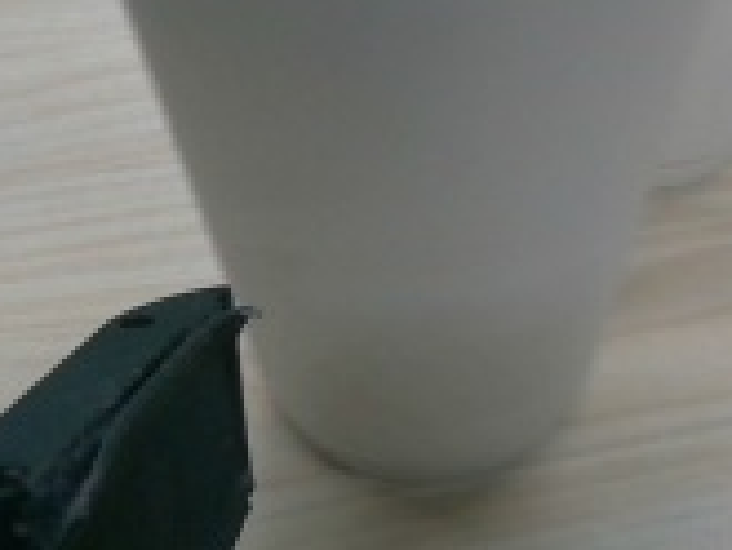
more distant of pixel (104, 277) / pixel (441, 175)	Pixel (104, 277).
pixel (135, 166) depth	231 mm.
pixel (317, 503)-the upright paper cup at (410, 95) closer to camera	The upright paper cup at (410, 95).
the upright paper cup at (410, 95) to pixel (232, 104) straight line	21 mm.
